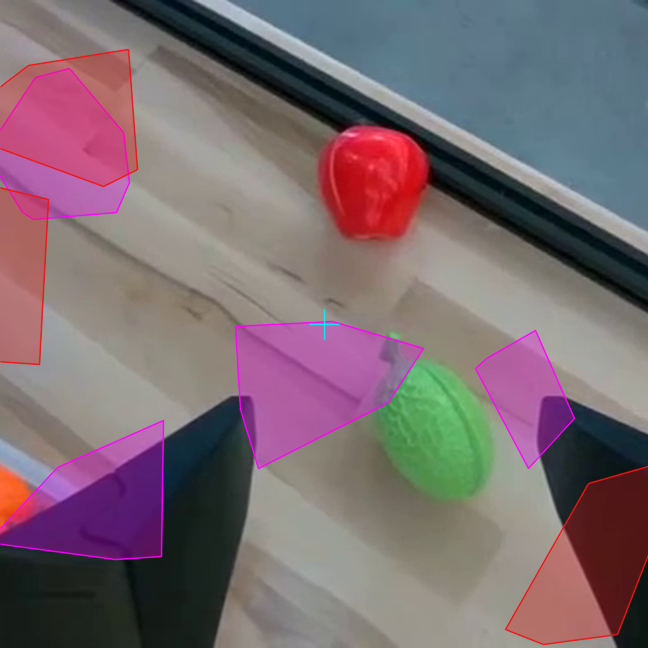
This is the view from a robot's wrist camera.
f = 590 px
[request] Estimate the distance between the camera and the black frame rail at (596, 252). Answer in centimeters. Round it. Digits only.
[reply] 31
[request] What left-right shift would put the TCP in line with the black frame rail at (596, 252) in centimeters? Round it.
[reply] right: 12
